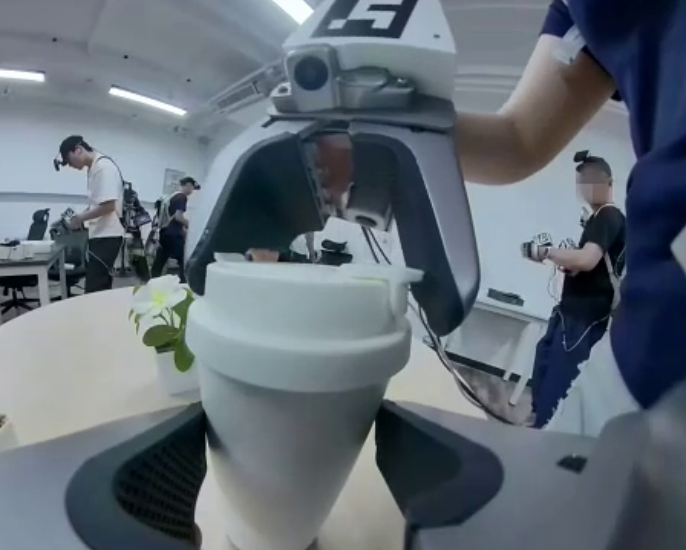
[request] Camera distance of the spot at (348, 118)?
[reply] roughly 10.5 cm
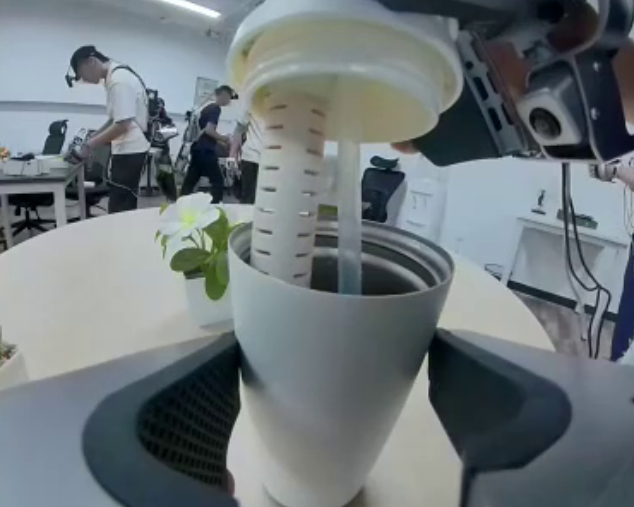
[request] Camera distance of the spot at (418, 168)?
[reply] roughly 241.0 cm
